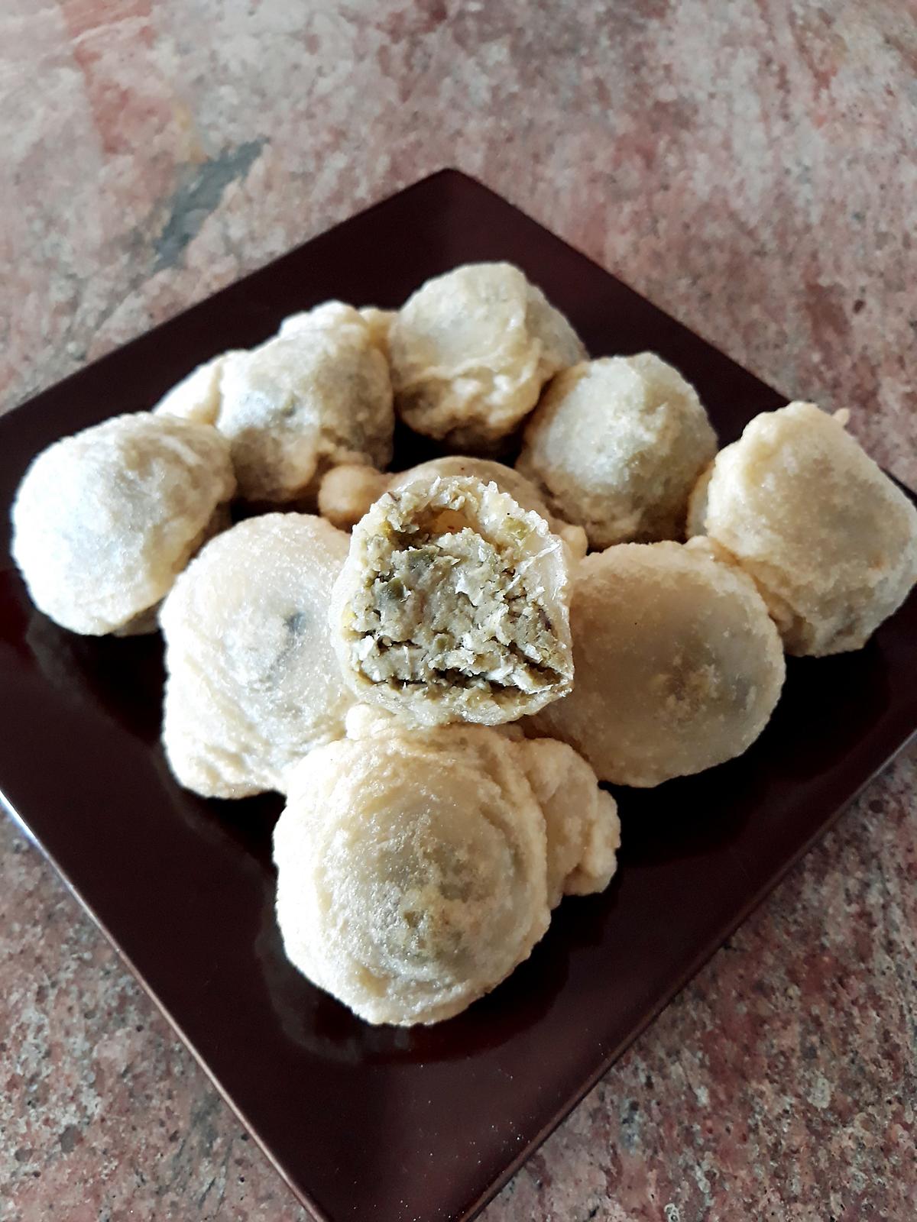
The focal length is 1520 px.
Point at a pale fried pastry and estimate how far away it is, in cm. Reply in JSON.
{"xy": [428, 863], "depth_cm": 28.0}
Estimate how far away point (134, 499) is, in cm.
31.8
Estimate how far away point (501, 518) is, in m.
0.26
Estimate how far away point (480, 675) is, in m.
0.26
